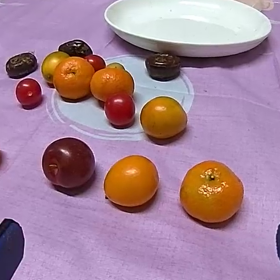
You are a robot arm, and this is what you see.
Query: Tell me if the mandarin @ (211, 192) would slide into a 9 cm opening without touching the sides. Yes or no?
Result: yes
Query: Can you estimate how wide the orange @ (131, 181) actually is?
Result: about 3.6 cm
